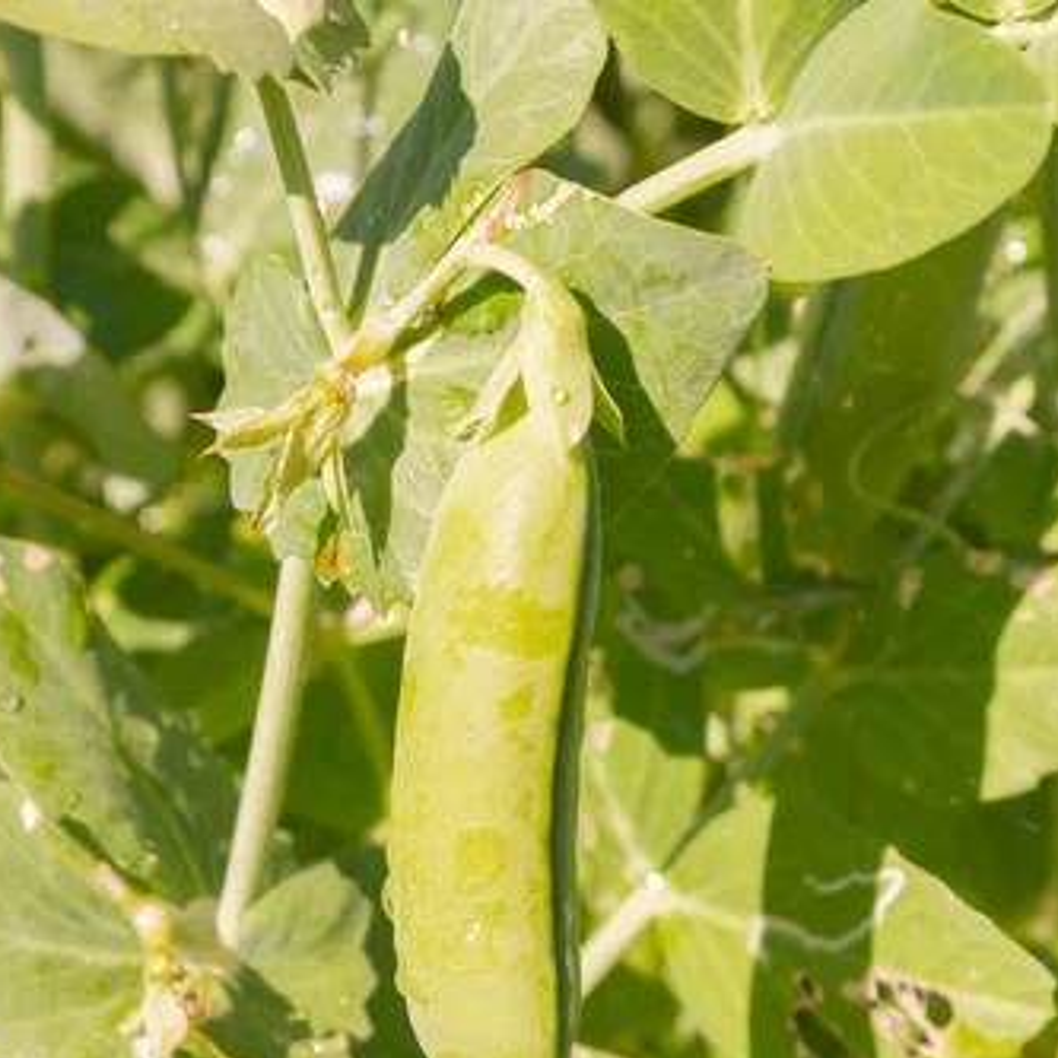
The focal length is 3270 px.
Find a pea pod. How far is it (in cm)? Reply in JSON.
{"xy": [497, 770], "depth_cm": 31.8}
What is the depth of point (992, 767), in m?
0.423
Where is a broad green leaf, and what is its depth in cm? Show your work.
Location: (420, 411)
Edge pixels: (236, 468), (757, 265)
Size in pixels = sqrt((757 - 236)^2 + (468 - 265)^2) = 559 px
Real size: about 6.0 cm
Distance from the camera = focal length * real size / size in pixels = 3270 * 6.0 / 559 = 35.1 cm
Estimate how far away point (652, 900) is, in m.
0.433
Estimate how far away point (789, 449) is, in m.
0.447
